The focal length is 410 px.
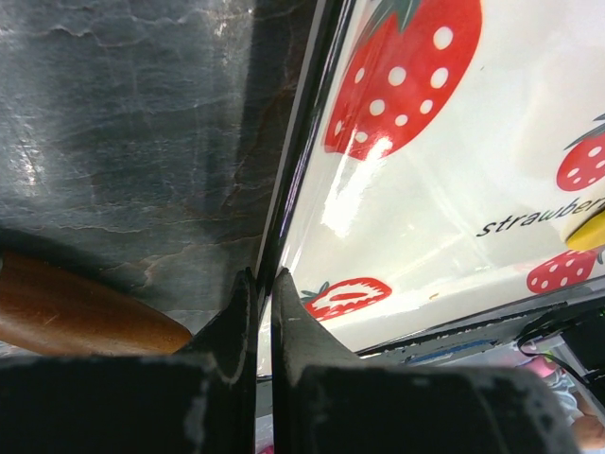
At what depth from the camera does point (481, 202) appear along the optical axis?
18.4 cm

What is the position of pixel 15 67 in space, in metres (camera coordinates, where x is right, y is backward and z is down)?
(-0.053, -0.071, -0.029)

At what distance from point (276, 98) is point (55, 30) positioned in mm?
48

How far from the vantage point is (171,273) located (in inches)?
5.74

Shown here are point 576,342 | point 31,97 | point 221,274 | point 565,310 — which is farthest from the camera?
point 576,342

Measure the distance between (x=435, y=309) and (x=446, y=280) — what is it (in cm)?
5.5

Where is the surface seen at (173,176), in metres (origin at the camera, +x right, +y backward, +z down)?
(-0.035, -0.108, -0.014)

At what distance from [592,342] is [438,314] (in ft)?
1.16

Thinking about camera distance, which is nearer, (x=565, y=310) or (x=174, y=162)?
(x=174, y=162)

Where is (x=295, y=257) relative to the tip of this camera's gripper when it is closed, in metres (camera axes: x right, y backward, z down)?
(0.010, -0.015, -0.007)

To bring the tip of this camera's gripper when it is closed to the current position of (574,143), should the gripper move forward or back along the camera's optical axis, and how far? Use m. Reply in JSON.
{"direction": "forward", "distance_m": 0.020}

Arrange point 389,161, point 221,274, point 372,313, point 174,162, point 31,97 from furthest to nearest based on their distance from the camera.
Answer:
point 372,313
point 221,274
point 389,161
point 174,162
point 31,97

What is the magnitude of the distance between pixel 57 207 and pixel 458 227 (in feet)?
0.54

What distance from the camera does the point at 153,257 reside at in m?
0.13

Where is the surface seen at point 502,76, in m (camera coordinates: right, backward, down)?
(0.057, -0.121, -0.043)

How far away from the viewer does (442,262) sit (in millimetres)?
228

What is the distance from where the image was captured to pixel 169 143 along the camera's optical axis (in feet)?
0.32

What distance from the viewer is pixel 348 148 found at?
0.402 ft

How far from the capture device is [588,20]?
0.12m

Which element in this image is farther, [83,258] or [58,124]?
[83,258]

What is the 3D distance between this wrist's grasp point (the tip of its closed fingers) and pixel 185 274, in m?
0.03

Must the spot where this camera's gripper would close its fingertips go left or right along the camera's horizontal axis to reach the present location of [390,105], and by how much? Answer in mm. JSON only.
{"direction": "right", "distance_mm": 37}

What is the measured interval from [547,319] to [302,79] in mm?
522

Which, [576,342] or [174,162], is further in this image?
[576,342]

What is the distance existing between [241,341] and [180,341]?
80 millimetres

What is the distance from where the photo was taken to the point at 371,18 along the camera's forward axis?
0.09m

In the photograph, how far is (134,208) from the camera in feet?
0.37
